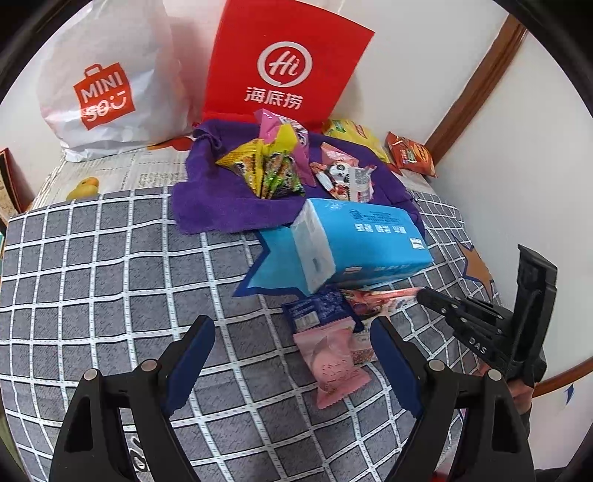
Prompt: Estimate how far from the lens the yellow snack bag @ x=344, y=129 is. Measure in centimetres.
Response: 42.5 cm

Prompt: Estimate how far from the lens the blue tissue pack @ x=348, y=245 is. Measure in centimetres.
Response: 20.6 cm

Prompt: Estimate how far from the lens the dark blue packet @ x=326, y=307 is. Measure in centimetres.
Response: 20.4 cm

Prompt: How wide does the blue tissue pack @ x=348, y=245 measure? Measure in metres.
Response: 0.092 m

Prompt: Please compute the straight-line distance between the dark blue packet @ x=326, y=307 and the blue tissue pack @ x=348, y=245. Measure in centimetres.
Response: 6.0 cm

